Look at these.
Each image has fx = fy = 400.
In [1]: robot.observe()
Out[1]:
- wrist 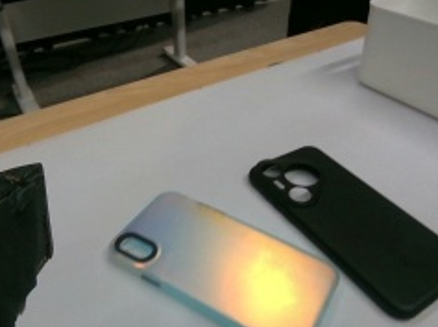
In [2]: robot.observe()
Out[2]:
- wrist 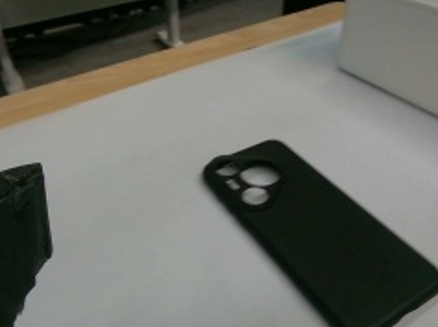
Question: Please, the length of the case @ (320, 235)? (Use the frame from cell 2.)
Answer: around 6.2in

